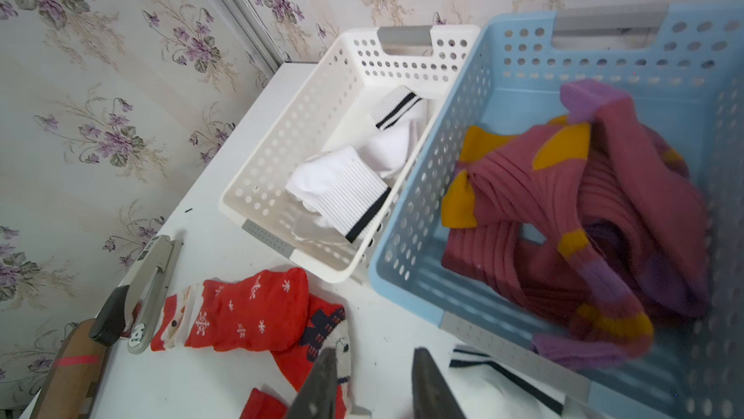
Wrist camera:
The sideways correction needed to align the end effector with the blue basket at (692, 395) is 19 cm to the right.
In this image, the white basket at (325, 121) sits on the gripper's left.
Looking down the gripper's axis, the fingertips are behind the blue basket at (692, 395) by 4 cm.
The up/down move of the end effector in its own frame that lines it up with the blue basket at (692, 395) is 8 cm down.
